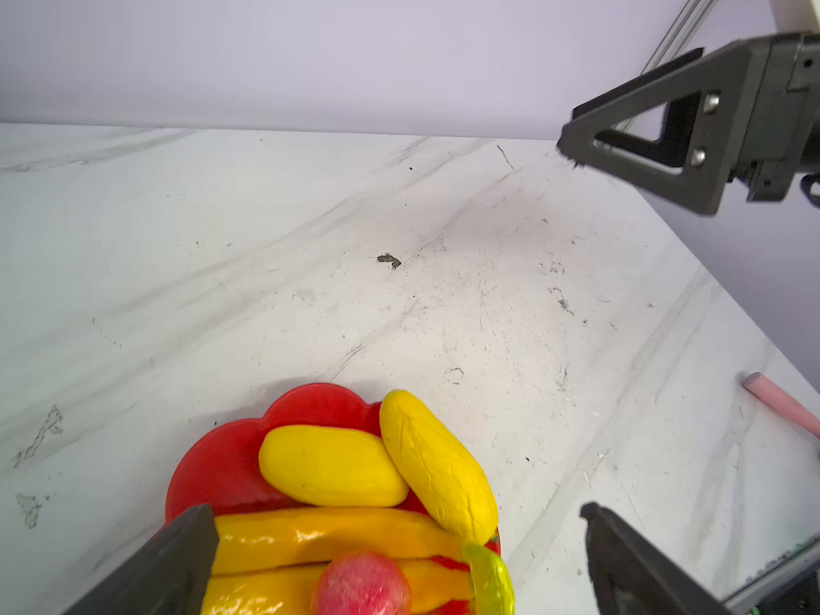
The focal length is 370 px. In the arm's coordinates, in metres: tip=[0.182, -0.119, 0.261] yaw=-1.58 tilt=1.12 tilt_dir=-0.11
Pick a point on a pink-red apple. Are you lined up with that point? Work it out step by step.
Pink-red apple: pixel (361, 599)
Where the gripper would land if it went straight down: (342, 583)
Error right in the image ≈ 0.010 m
Error up in the image ≈ -0.007 m
Image right, in the arm's axes = (cos(yaw), sin(yaw)) = (cos(-1.58), sin(-1.58)) = (-0.009, -1.000)
Image up, in the arm's axes = (-sin(yaw), cos(yaw)) = (1.000, -0.009)
Move = error right × image right + error up × image up = 0.010 × (-0.009, -1.000) + (-0.007) × (1.000, -0.009) = (-0.007, -0.010) m
New position = tip + move = (0.182, -0.119) + (-0.007, -0.010) = (0.175, -0.129) m
Length of the move = √((-0.007)² + (-0.010)²) = 0.012 m
Lined up (within 0.02 m)? 0.012 < 0.02, so yes
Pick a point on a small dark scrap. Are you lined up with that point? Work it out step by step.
Small dark scrap: pixel (389, 259)
Where the gripper would land if it went straight down: (342, 583)
Error right in the image ≈ 0.039 m
Error up in the image ≈ 0.342 m
Image right, in the arm's axes = (cos(yaw), sin(yaw)) = (cos(-1.58), sin(-1.58)) = (-0.009, -1.000)
Image up, in the arm's axes = (-sin(yaw), cos(yaw)) = (1.000, -0.009)
Move = error right × image right + error up × image up = 0.039 × (-0.009, -1.000) + 0.342 × (1.000, -0.009) = (0.342, -0.042) m
New position = tip + move = (0.182, -0.119) + (0.342, -0.042) = (0.524, -0.161) m
Length of the move = √(0.342² + (-0.042)²) = 0.345 m
Lined up (within 0.02 m)? 0.345 ≥ 0.02, so no
